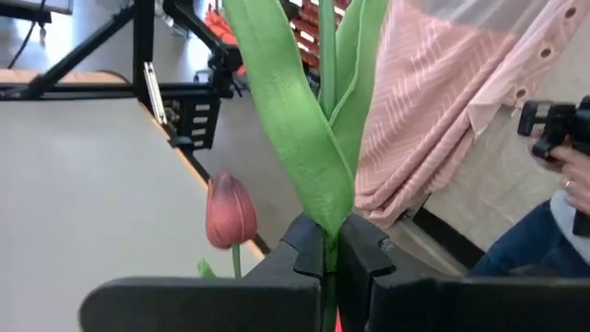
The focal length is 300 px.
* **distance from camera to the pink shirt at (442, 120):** 170.1 cm
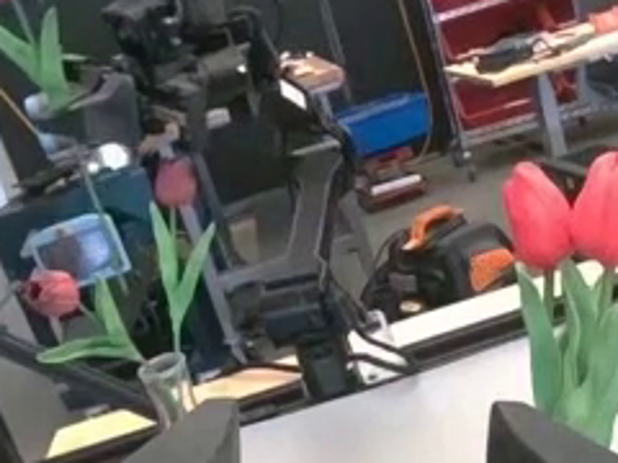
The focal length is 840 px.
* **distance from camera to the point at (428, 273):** 212.7 cm
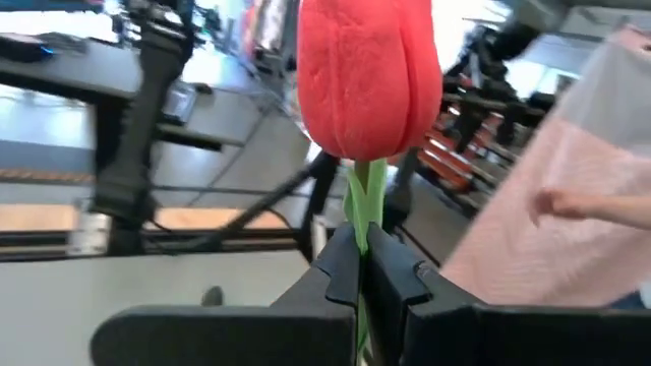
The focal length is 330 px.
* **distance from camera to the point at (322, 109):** 9.1 cm
